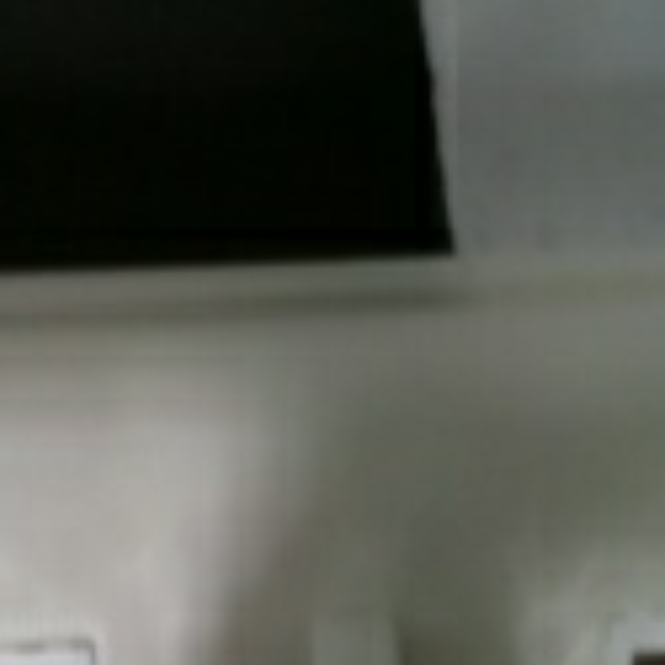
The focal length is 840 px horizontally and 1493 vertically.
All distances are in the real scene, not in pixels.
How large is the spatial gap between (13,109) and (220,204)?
21 mm

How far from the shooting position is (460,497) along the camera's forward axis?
7.0 cm

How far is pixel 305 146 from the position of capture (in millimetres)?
86

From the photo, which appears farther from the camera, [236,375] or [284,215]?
[284,215]

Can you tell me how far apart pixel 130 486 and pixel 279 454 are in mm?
12

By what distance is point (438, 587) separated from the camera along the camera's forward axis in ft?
0.235

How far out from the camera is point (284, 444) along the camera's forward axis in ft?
0.224

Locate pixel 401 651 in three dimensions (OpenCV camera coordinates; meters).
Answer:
(0.006, 0.016, 0.073)

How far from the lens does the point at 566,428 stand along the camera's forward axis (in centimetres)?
7.0

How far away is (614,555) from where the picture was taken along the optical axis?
2.84 inches

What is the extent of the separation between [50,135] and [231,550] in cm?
3.2

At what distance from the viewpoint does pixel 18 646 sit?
0.070m

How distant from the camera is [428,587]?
0.072 metres

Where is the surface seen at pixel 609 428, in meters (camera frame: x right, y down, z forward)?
(0.023, 0.004, 0.070)

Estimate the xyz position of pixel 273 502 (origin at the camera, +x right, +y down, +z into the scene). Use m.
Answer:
(-0.005, 0.008, 0.069)

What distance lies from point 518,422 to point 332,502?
0.051ft

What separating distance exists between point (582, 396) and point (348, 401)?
0.019 metres

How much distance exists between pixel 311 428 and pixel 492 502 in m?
0.016

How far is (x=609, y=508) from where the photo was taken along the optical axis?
71 millimetres
